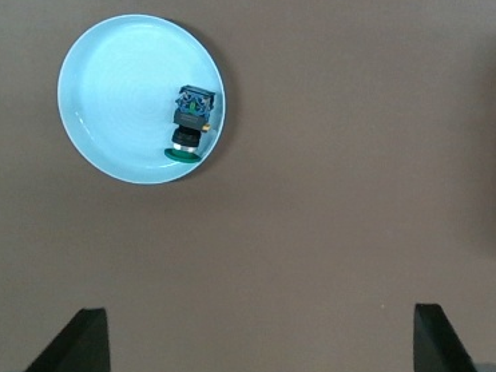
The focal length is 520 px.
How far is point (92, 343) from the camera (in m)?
0.14
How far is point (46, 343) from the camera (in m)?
0.65
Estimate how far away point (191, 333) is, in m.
0.63
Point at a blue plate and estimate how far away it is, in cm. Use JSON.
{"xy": [125, 72], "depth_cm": 56.9}
